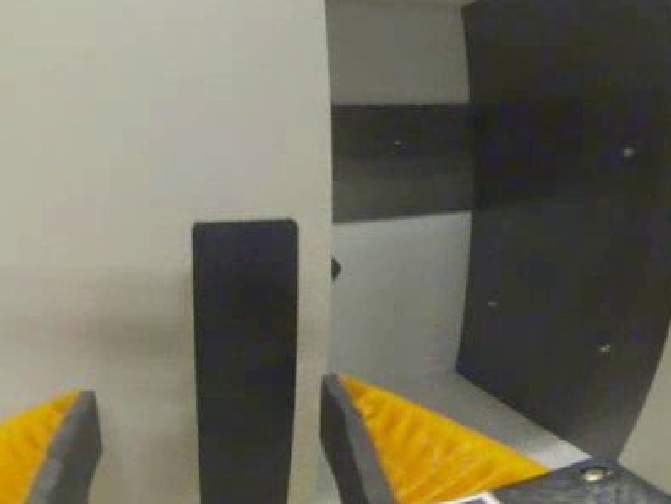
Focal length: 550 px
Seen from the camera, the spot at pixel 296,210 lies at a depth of 0.19 meters.
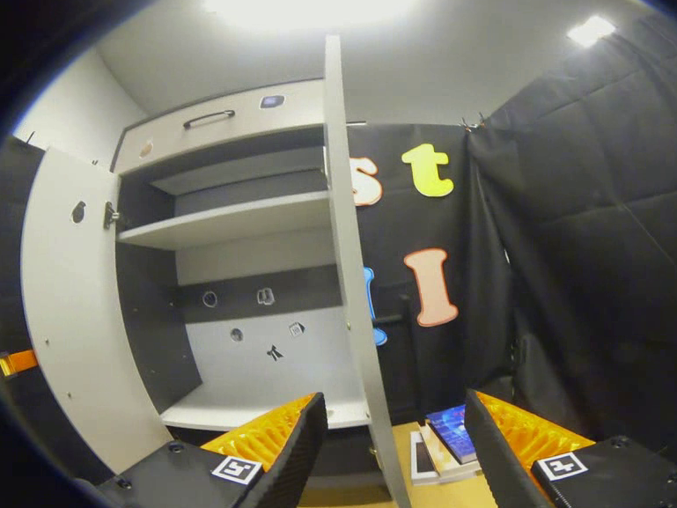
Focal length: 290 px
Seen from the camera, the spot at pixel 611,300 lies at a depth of 0.46 meters.
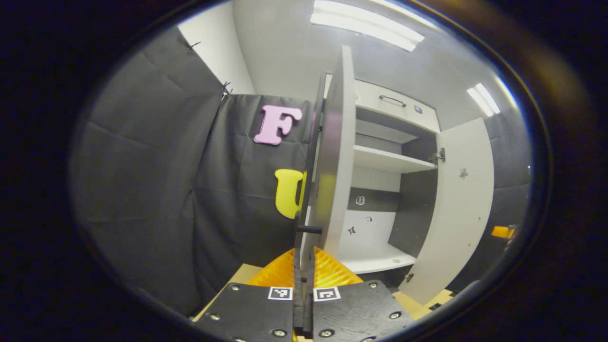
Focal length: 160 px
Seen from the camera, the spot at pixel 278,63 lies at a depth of 1.64 meters.
